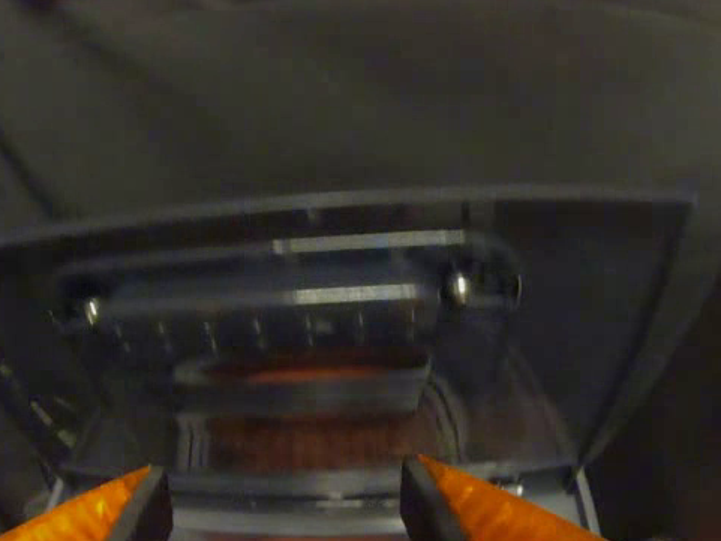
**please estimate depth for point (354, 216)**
0.163 m

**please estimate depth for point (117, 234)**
0.162 m

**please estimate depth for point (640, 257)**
0.182 m

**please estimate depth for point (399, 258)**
0.175 m

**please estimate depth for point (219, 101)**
0.483 m

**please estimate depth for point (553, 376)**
0.226 m

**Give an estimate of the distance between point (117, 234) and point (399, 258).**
0.103 m

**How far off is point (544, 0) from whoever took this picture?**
0.396 m

